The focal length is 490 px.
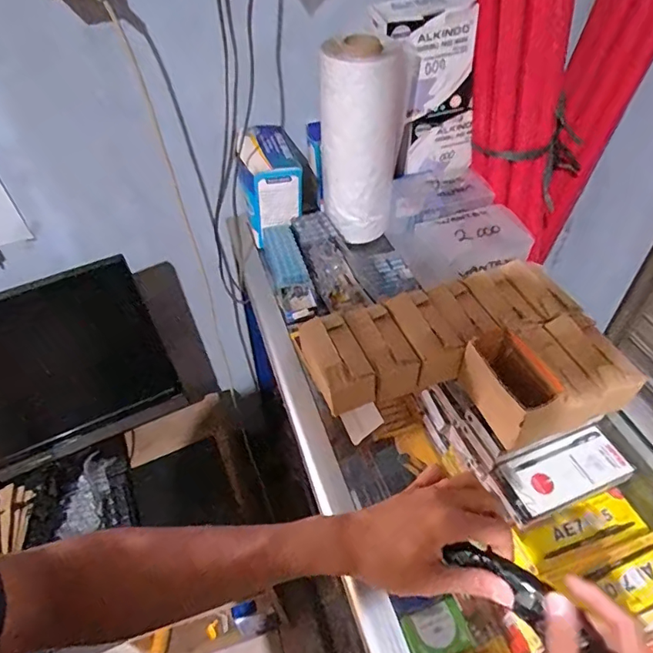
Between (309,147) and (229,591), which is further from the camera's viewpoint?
(309,147)

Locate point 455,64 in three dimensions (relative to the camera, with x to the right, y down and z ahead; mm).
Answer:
(177, -359, 673)

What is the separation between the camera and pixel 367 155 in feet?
2.11

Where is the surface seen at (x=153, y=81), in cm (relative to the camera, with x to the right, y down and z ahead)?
(-22.2, -31.5, 63.1)

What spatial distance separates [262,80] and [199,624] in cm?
121.3

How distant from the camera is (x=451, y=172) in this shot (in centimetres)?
79.7

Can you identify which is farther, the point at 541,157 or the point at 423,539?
the point at 541,157

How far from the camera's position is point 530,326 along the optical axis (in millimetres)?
553

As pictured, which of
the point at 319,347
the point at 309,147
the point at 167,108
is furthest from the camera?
the point at 309,147

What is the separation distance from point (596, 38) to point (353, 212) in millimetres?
458

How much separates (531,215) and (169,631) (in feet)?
3.97

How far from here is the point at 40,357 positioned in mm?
746

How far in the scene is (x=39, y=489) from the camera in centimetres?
83.7

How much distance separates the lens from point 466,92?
712 mm

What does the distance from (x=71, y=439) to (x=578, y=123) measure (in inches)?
39.49

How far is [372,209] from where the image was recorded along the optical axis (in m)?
0.71

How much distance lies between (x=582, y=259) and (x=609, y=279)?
7.8cm

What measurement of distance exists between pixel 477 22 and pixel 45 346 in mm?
758

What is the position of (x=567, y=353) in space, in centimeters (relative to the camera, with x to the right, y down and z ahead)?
(26.0, 2.9, 52.9)

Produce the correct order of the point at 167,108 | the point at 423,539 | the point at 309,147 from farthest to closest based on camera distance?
the point at 309,147
the point at 167,108
the point at 423,539

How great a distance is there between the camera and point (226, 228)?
0.82 m

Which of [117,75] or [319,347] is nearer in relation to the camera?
[319,347]

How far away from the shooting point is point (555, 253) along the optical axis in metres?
1.15
